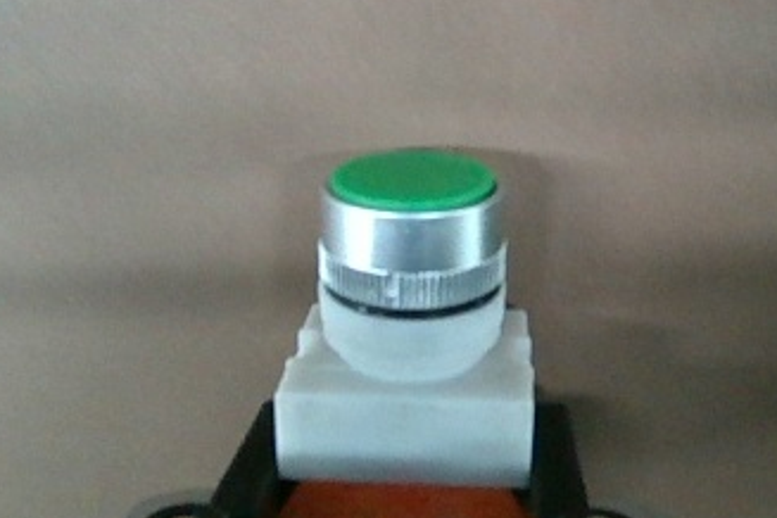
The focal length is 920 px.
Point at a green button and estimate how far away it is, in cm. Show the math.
Position in the image: (419, 181)
Endpoints: (329, 181), (495, 181)
Size in pixels = 495 − 329 = 166 px
Real size ≈ 2.3 cm
Distance = focal length × real size ÷ size in pixels = 920 × 2.3 ÷ 166 = 12.7 cm
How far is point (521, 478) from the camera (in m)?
0.127
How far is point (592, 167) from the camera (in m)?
0.149
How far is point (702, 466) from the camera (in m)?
0.163
